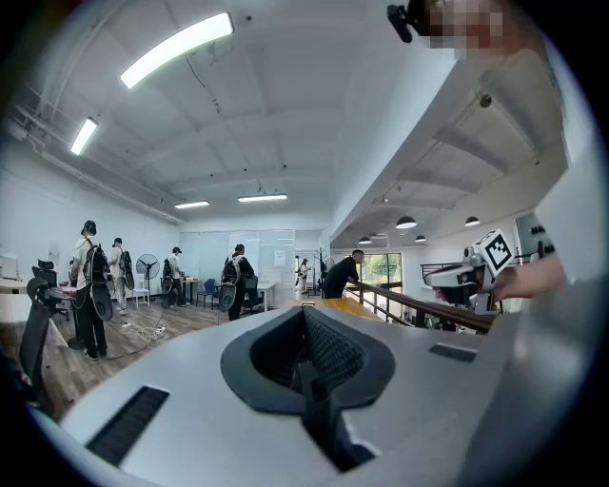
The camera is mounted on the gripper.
Question: Would you say the spot at (295, 107) lies more than 5 meters from where the camera is?
Answer: Nope

Question: Would you say the spot at (258, 141) lies more than 4.8 meters from where the camera is?
Answer: Nope

Question: Would you say the spot at (322, 110) lies more than 1 meter from where the camera is?
Answer: Yep

Question: Would you say the spot at (199, 263) lies more than 3 meters from where the camera is?
Answer: Yep

Question: Would you say the spot at (204, 220) lies more than 9.5 meters from where the camera is?
Answer: Nope

Question: Would you say the spot at (216, 248) lies more than 9.2 meters from where the camera is?
Answer: Nope

